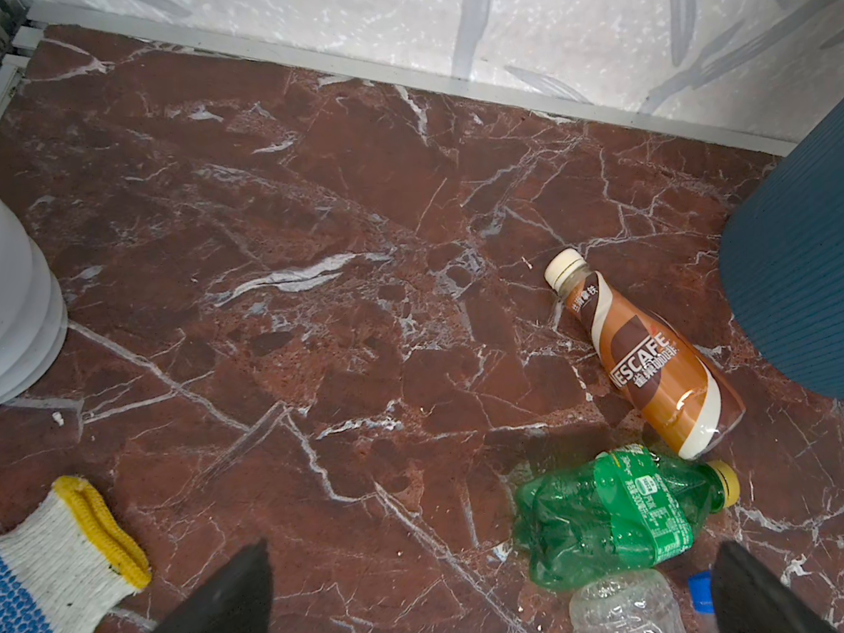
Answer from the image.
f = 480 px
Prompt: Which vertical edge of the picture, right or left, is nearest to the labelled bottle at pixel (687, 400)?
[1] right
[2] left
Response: 1

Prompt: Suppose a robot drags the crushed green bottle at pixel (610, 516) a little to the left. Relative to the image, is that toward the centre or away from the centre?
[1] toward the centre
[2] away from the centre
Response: 1

